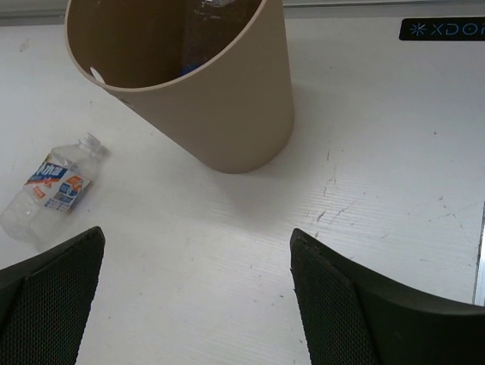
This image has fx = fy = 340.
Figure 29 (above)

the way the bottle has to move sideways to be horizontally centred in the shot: right.
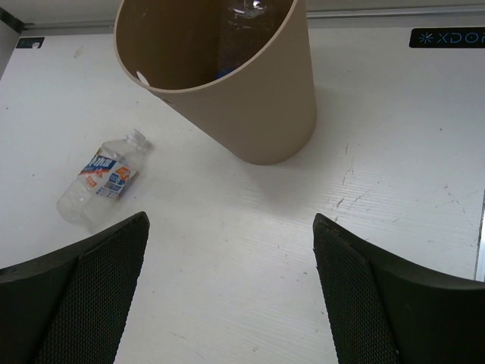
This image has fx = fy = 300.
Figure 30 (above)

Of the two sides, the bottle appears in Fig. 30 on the left.
